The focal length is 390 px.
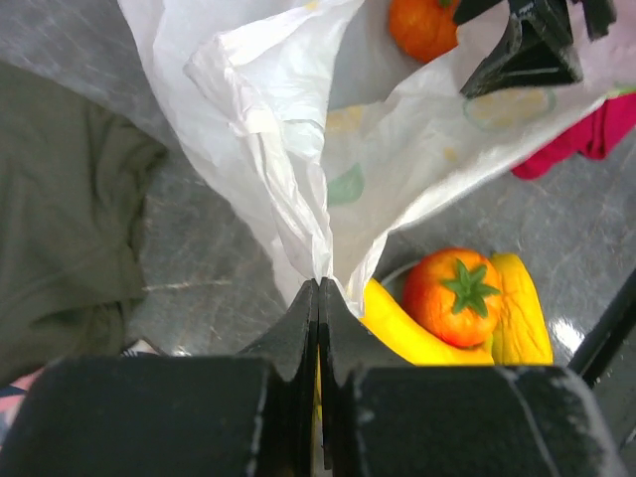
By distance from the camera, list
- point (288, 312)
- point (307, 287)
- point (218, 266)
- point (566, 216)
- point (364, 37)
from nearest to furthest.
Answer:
point (288, 312)
point (307, 287)
point (218, 266)
point (364, 37)
point (566, 216)

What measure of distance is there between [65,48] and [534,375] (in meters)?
0.390

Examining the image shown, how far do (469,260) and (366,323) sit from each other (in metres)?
0.099

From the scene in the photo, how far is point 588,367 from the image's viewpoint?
0.402m

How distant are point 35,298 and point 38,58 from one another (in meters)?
0.199

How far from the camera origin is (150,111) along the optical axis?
0.317 metres

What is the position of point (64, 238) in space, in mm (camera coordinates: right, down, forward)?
(-173, 0, 257)

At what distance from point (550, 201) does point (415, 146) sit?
0.768 ft

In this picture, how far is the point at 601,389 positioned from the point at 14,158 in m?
0.556

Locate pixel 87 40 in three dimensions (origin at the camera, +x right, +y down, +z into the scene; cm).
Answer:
(-19.1, -16.1, 31.2)

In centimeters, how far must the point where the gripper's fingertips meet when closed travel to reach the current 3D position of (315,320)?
4.4

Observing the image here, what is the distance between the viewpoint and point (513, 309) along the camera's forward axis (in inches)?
12.59

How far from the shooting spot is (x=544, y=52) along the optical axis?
23.7 centimetres

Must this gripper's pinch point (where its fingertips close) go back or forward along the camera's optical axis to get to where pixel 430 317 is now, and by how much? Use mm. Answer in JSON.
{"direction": "forward", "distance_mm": 135}

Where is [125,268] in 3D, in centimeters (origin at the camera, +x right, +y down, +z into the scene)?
(-14.2, 2.1, 27.7)

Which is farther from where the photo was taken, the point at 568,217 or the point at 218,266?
the point at 568,217

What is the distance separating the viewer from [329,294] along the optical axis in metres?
0.127

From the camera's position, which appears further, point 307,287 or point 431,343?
point 431,343

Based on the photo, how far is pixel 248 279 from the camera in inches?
12.64

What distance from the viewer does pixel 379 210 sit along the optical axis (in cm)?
23.8

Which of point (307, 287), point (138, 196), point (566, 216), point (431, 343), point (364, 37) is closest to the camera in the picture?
point (307, 287)

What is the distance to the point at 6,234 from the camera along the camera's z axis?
248 mm

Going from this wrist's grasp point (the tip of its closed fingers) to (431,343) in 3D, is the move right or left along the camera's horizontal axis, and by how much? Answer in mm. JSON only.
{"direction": "right", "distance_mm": 76}

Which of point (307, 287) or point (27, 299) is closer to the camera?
point (307, 287)

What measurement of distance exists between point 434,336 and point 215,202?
201 mm

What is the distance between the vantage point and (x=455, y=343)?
0.953 feet

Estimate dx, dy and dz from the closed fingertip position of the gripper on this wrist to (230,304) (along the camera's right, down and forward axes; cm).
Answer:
(-7.4, 3.4, 16.6)
